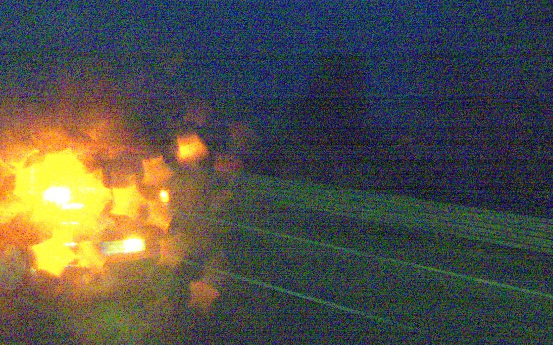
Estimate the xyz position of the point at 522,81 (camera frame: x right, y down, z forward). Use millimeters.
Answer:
(11787, -4208, 22948)

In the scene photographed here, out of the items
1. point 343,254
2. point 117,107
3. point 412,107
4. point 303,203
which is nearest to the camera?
point 343,254

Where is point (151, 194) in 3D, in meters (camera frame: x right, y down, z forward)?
(-0.95, 0.16, 3.77)

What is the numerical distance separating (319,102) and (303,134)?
225 cm

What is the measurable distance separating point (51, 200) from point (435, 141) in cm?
2468

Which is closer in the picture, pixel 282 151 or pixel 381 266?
pixel 381 266

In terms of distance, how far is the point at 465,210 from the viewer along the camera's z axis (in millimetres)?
11669

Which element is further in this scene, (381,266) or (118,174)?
(381,266)

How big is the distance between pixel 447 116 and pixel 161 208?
20910mm

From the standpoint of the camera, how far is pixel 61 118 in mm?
33365

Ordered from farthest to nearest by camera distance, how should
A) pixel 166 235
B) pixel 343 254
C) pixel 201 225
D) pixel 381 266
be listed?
pixel 343 254 > pixel 381 266 > pixel 201 225 > pixel 166 235

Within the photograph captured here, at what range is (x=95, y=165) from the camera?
4381 millimetres

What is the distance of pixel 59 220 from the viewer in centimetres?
405

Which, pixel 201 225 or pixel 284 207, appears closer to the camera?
pixel 201 225

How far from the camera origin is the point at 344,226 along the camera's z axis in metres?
13.4

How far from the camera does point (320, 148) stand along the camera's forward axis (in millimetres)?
27046

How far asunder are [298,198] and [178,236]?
34.2ft

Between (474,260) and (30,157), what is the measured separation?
9765 mm

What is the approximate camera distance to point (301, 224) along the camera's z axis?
45.1 ft

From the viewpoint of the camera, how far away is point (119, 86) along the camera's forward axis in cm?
3345

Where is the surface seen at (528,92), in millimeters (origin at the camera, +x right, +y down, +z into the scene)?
(12220, -3753, 23233)

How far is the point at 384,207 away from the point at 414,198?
0.82 meters

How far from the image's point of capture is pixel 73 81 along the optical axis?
33928mm
